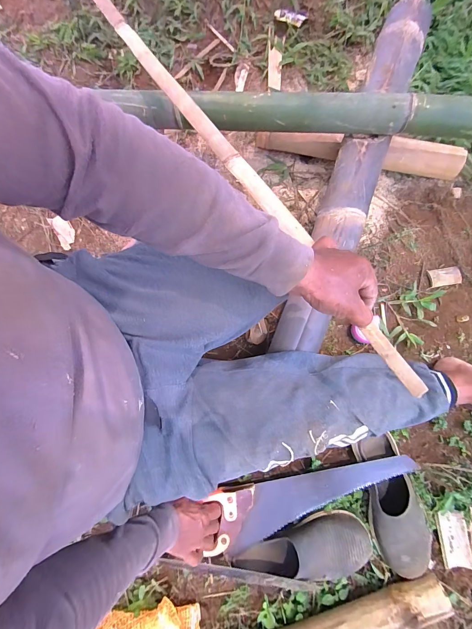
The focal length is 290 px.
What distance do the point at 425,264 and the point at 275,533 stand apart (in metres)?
0.676

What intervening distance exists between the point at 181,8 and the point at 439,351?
1.150m

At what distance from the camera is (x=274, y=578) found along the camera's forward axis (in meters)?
0.521

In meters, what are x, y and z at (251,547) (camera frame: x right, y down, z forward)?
(0.031, 0.457, 0.566)

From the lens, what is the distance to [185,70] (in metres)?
0.802

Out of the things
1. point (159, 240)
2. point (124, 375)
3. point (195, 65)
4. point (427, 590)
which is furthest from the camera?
point (195, 65)

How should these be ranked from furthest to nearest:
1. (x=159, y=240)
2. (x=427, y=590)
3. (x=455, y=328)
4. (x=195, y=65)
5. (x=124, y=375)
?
(x=195, y=65)
(x=455, y=328)
(x=427, y=590)
(x=124, y=375)
(x=159, y=240)

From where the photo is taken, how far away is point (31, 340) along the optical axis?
204 millimetres

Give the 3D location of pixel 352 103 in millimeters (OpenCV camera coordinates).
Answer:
(230, -415, 565)

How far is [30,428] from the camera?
20.6cm

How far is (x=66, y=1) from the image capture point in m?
0.867

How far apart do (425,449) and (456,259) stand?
447mm

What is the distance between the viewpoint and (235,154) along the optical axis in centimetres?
44.2

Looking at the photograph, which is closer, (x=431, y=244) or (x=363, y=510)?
(x=363, y=510)

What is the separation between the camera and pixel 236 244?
0.263m

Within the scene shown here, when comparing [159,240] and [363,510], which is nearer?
[159,240]

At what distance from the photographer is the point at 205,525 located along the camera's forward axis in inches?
19.96

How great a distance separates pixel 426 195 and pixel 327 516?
0.781 meters

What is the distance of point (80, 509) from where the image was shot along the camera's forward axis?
29.8 cm

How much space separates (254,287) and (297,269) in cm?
10.2

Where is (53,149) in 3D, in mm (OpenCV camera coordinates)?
(-119, -108, 188)

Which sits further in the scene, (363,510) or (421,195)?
(421,195)

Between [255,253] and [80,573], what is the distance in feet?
1.361
